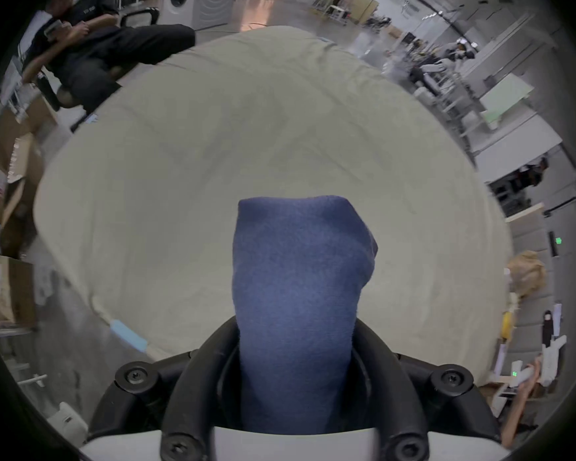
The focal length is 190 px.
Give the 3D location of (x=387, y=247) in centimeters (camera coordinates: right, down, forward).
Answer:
(16.5, 3.0, 28.5)

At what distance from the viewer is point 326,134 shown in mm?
314

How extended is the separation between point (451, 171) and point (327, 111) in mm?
533

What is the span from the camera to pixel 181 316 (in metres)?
0.178

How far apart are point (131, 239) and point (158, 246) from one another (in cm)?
4.0

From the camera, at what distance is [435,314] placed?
285mm

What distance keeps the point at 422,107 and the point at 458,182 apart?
42.8cm

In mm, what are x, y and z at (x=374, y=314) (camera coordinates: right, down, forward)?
(128, 127, 246)

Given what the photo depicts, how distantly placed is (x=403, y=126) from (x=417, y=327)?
1.761 ft

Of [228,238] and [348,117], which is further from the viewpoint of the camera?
[348,117]

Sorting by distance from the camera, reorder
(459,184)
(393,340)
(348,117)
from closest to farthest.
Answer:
(393,340) < (348,117) < (459,184)

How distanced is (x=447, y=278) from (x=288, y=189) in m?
0.409

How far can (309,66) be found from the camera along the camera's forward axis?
15.28 inches

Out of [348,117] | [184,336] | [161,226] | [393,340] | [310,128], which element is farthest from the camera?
[348,117]

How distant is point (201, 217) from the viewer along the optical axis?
0.699 feet

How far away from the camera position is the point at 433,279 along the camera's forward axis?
306 millimetres

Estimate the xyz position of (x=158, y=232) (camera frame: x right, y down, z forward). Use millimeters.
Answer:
(-155, 4, 192)

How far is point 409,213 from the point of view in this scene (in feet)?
1.079

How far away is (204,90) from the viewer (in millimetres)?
264

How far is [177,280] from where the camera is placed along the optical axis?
0.187 metres

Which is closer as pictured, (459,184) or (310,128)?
(310,128)

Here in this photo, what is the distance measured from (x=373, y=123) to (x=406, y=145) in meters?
0.119

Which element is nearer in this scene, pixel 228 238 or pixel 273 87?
pixel 228 238
